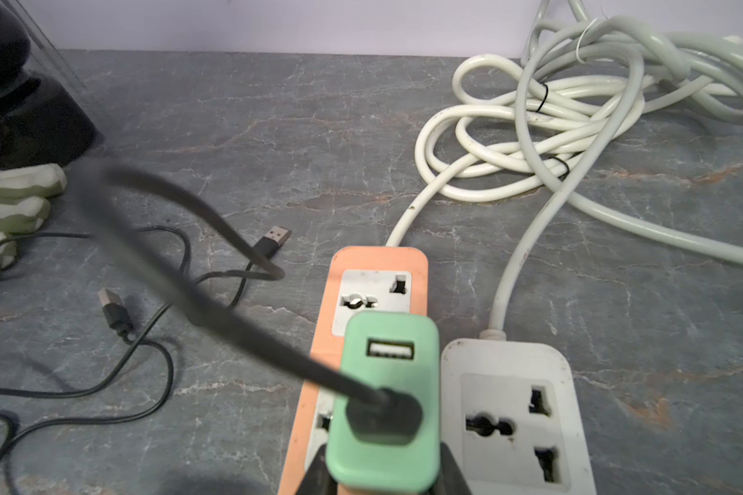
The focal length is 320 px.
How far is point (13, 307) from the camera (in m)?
0.21
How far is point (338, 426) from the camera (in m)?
0.07
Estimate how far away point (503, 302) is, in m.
0.15
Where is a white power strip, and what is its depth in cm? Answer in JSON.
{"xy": [508, 396], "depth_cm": 12.0}
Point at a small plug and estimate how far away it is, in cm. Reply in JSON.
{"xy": [113, 308], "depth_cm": 18.7}
